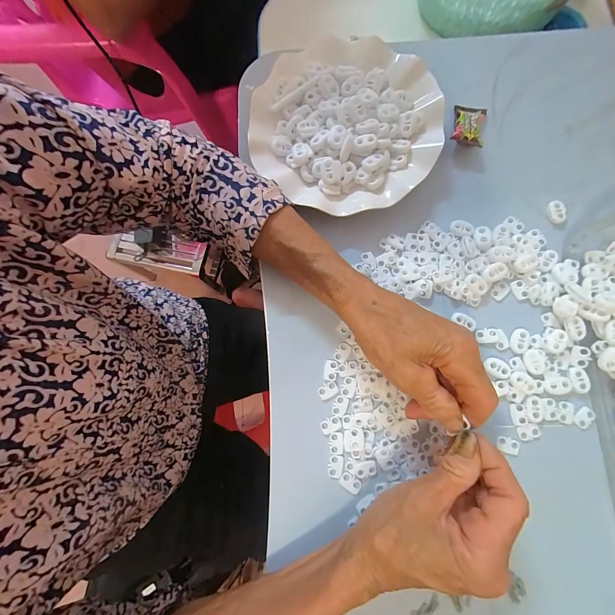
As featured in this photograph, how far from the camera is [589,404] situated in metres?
0.252

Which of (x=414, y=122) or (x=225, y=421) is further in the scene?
(x=225, y=421)

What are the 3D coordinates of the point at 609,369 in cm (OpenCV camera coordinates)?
(24.9, 5.1, 24.0)

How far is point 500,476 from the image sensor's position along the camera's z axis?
0.603 ft

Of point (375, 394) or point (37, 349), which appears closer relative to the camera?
point (37, 349)

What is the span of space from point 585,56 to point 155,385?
56.5 cm

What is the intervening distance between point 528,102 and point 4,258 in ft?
1.530

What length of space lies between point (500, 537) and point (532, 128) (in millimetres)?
355

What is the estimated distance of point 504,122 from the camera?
29.7 cm

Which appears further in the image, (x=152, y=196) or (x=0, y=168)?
(x=152, y=196)

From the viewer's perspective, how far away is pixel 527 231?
0.278 metres

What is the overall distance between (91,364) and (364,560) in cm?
23.6

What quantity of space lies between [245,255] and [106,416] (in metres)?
0.176

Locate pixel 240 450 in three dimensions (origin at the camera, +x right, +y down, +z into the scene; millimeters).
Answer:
(-109, 234, 476)

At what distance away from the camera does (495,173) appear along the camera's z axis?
0.293m

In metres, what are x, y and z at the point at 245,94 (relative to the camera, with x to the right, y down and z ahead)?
(-0.067, -0.232, 0.317)

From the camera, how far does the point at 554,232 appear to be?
277 mm

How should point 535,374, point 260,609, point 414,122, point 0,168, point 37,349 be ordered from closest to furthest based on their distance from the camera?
point 0,168 → point 37,349 → point 260,609 → point 535,374 → point 414,122

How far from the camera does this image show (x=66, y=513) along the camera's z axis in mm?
211

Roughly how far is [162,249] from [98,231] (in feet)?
2.171

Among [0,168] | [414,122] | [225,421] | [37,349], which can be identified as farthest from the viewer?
[225,421]

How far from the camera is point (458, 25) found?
0.374 metres

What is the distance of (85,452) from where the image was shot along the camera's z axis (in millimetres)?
217
